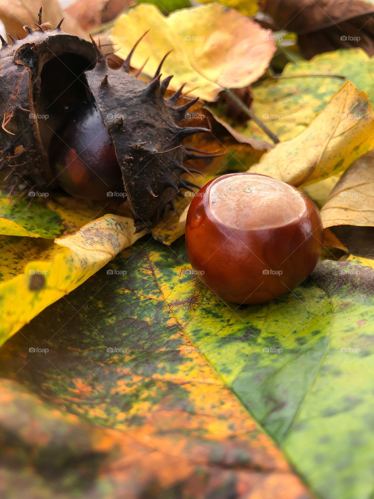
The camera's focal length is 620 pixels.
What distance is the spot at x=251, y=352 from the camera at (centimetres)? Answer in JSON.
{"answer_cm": 13.8}
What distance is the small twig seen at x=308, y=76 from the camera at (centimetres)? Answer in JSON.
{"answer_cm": 21.6}
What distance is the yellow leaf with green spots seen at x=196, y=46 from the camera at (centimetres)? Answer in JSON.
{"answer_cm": 20.7}
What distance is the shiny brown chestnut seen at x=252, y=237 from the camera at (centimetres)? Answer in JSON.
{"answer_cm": 14.1}
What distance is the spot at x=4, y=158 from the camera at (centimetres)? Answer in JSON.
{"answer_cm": 16.0}
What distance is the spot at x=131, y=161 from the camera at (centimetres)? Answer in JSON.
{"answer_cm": 15.6}
